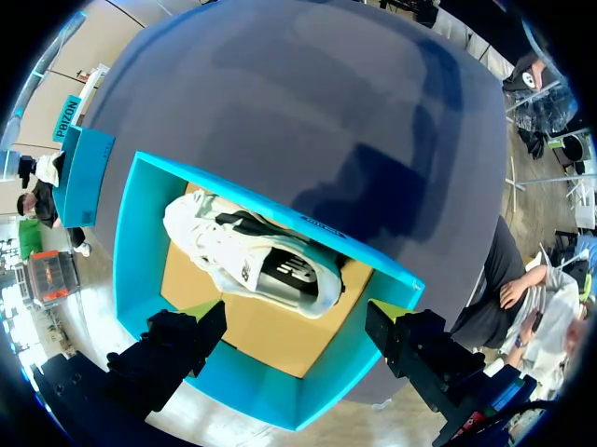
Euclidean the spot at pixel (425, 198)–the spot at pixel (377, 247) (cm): 11.8
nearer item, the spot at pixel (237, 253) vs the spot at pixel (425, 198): spot at pixel (237, 253)
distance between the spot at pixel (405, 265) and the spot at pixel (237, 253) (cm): 25.6
